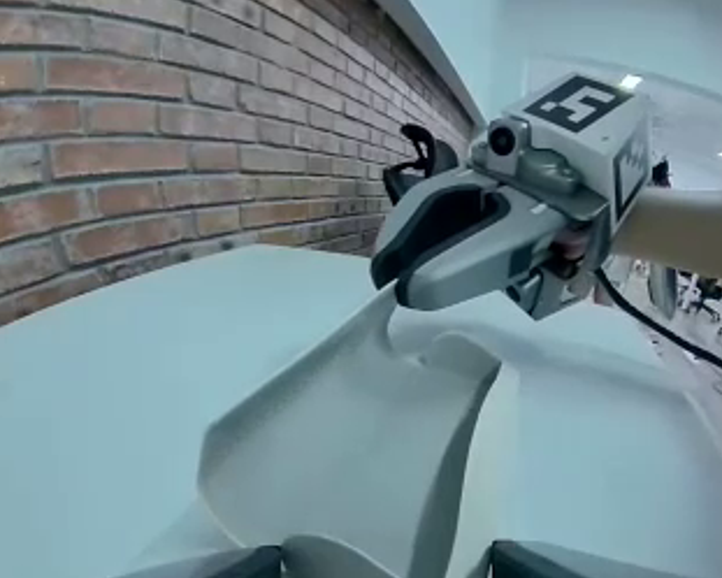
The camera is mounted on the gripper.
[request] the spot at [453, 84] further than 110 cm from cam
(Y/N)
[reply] Y
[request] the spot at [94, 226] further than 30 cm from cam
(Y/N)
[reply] Y
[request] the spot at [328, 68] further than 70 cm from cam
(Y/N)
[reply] Y
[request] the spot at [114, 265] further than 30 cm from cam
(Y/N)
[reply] Y
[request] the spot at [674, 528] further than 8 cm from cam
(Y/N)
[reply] Y
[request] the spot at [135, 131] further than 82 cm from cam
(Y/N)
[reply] N
